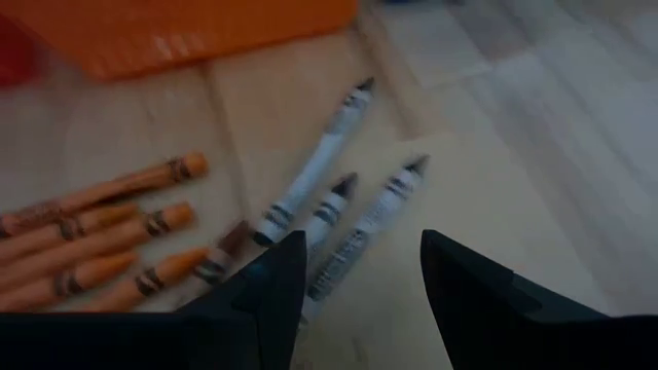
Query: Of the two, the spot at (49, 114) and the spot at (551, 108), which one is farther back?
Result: the spot at (551, 108)
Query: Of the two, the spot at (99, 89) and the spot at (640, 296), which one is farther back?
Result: the spot at (99, 89)
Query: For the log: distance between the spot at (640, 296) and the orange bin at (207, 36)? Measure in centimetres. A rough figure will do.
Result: 20 centimetres
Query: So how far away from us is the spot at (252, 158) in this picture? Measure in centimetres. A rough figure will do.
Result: 14 centimetres
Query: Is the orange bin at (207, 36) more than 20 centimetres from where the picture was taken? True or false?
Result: false
